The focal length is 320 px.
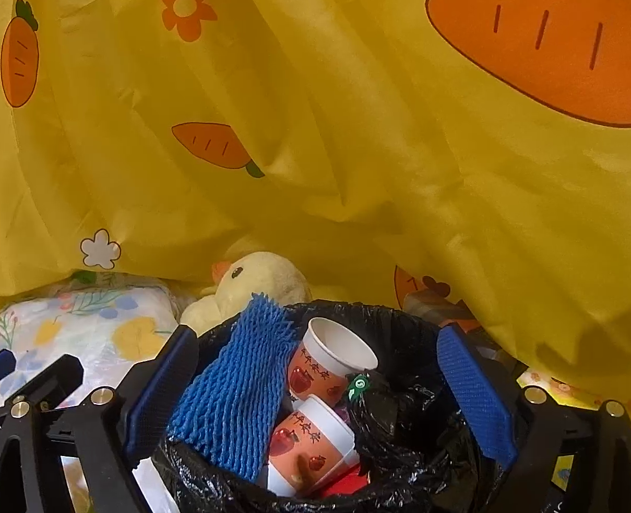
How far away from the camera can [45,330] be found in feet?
1.179

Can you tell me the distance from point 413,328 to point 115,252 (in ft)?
1.352

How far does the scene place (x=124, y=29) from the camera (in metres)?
0.303

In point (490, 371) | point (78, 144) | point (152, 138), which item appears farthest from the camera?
point (152, 138)

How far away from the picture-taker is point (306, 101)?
0.359m

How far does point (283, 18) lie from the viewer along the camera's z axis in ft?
0.665

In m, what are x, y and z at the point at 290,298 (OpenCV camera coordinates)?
(-0.032, 0.055, 0.418)

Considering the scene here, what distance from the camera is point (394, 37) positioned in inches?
6.86

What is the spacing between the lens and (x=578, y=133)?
0.359 feet

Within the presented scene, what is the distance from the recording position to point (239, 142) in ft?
1.479

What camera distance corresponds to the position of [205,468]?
0.141 metres

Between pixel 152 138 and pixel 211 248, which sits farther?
pixel 211 248

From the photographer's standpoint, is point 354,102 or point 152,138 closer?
point 354,102

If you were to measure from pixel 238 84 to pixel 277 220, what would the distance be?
23.9 centimetres

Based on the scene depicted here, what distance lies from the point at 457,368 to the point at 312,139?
34.3cm

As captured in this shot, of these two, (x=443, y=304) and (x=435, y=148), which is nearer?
(x=435, y=148)

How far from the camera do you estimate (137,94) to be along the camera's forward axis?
1.296 ft

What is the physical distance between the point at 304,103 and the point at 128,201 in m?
0.295

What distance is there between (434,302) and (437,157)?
0.202 meters

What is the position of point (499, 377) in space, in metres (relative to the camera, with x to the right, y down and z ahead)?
(0.052, 0.035, 0.077)

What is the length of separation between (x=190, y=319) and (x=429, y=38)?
17.14 inches

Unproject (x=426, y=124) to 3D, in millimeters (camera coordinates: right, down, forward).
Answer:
(81, -96, 212)

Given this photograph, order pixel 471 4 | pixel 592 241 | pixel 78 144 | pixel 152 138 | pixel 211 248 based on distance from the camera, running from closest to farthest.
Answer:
pixel 471 4, pixel 592 241, pixel 78 144, pixel 152 138, pixel 211 248
